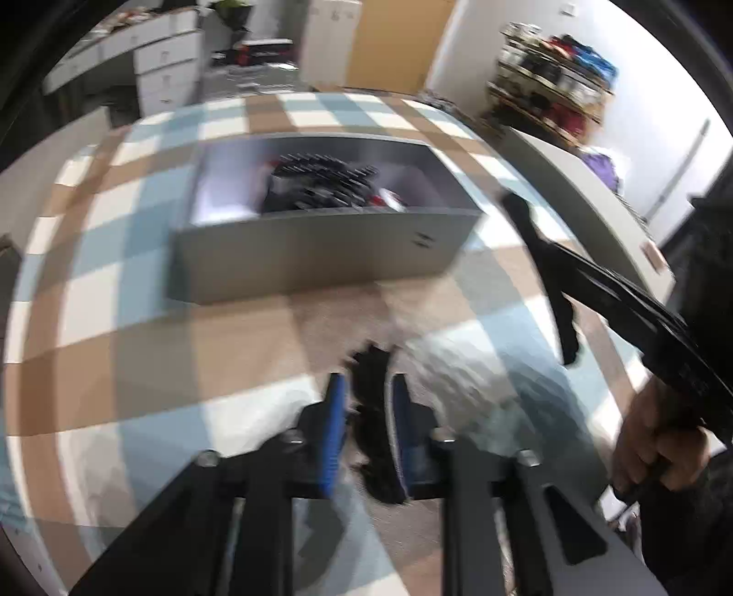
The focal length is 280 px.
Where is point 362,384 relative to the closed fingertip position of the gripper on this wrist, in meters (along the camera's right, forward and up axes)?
(-0.002, 0.023, -0.005)

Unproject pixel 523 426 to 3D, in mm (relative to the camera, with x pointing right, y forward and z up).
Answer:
(109, 164, -78)

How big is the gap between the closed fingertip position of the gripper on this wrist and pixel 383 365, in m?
0.033

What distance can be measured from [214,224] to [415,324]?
0.135 meters

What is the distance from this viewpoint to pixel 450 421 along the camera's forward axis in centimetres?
15.6

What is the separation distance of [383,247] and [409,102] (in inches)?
19.76

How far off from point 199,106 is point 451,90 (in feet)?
7.191

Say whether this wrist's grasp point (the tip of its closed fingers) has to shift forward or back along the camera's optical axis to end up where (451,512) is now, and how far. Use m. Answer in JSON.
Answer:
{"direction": "back", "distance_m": 0.080}

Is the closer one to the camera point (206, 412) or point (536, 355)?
point (206, 412)

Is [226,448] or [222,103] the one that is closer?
[226,448]

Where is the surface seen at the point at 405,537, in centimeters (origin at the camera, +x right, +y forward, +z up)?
(2.0, 11.6, -12.0)

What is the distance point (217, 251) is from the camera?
12.6cm

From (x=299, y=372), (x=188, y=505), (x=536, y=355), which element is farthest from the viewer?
(x=536, y=355)

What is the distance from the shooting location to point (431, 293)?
0.203 meters

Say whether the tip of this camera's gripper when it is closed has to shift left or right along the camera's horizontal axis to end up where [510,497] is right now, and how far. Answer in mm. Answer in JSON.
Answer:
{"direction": "right", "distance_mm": 41}

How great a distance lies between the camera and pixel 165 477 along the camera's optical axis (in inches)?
4.02

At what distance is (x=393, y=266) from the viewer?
0.606 feet

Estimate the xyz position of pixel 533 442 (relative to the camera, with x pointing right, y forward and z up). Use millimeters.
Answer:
(117, 158, -90)

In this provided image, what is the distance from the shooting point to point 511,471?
64 millimetres

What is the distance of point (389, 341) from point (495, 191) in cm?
27.5

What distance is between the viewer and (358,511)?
0.393 feet

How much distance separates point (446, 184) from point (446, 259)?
0.059 m

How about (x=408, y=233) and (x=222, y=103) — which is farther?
(x=222, y=103)

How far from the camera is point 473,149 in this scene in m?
0.385

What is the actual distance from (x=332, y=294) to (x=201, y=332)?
0.289 ft

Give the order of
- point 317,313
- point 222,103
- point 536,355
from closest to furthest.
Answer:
point 317,313 → point 536,355 → point 222,103

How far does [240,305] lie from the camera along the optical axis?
0.539 feet
